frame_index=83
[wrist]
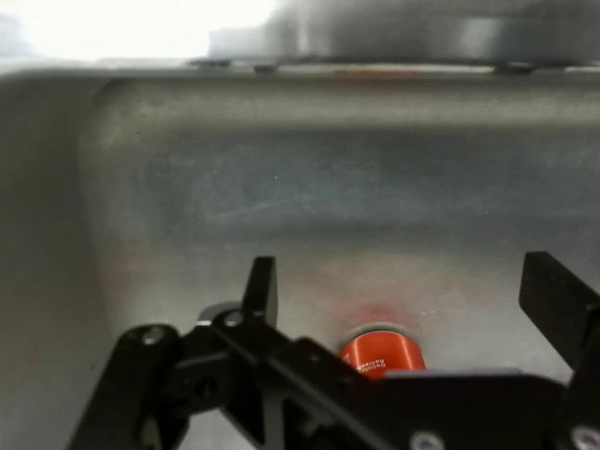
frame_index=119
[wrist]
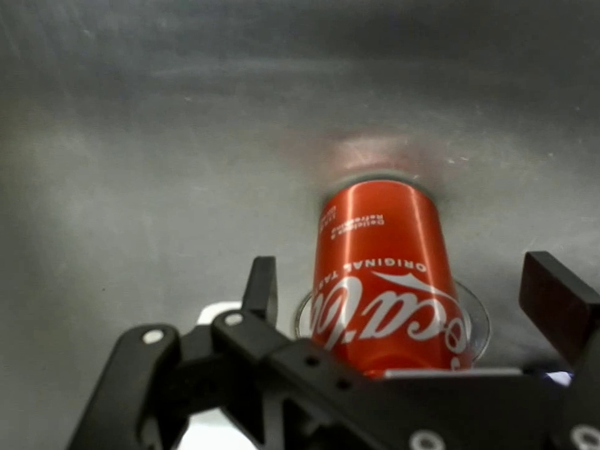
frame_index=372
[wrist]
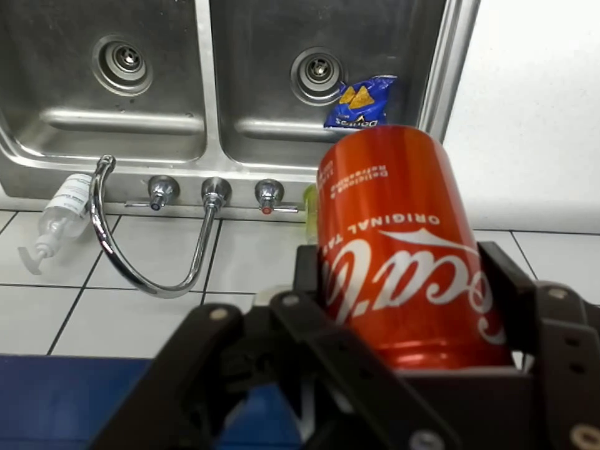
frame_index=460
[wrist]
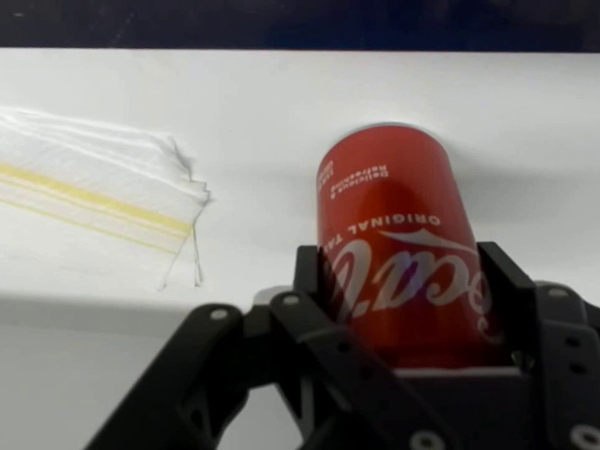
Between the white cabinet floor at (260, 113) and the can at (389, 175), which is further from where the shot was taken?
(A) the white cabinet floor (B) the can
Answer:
A
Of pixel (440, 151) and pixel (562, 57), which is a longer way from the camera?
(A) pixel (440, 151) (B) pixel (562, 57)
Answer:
A
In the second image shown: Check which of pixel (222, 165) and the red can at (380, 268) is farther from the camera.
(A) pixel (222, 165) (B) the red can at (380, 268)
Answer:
A
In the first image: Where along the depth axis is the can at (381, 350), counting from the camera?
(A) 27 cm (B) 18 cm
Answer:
A
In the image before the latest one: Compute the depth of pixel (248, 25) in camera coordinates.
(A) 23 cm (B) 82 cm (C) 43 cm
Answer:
B
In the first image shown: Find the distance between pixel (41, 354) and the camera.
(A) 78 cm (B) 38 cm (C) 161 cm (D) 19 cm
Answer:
D
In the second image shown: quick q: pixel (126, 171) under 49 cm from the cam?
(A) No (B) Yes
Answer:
B
